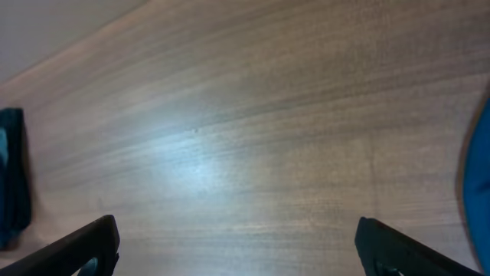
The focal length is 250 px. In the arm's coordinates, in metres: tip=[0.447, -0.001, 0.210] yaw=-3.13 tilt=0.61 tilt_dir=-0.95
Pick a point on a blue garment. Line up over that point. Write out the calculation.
Blue garment: pixel (477, 168)
Where the gripper would land: (311, 176)
Offset right in the image ≈ 0.153 m
Offset up in the image ≈ 0.014 m
Image right, in the arm's axes = (cos(yaw), sin(yaw)) = (cos(-3.13), sin(-3.13)) = (-1.000, -0.012)
Image up, in the arm's axes = (-sin(yaw), cos(yaw)) = (0.012, -1.000)
Move = offset right × image right + offset up × image up = 0.153 × (-1.000, -0.012) + 0.014 × (0.012, -1.000) = (-0.153, -0.016) m
Target = tip + move = (0.447, -0.001) + (-0.153, -0.016) = (0.294, -0.017) m
Distance to move = √((-0.153)² + (-0.016)²) = 0.154 m
Lined up before the move (within 0.02 m)? 0.154 ≥ 0.02, so no
